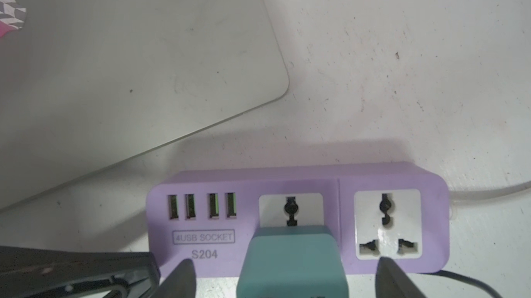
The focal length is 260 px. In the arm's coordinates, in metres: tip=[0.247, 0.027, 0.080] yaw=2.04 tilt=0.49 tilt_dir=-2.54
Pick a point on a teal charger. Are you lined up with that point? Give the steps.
Teal charger: pixel (291, 274)
Going straight down, the gripper lands at: (264, 269)
Error right in the picture ≈ 0.011 m
Error up in the picture ≈ -0.001 m
Picture right, in the arm's axes = (cos(yaw), sin(yaw)) = (cos(2.04), sin(2.04)) = (-0.452, 0.892)
Picture up, in the arm's axes = (-sin(yaw), cos(yaw)) = (-0.892, -0.452)
Move = error right * picture right + error up * picture up = 0.011 * (-0.452, 0.892) + (-0.001) * (-0.892, -0.452) = (-0.004, 0.010) m
Target = tip + move = (0.247, 0.027) + (-0.004, 0.010) = (0.243, 0.037) m
Length of the move = sqrt((-0.004)^2 + 0.010^2) = 0.011 m
Lined up (within 0.02 m)? 0.011 < 0.02, so yes
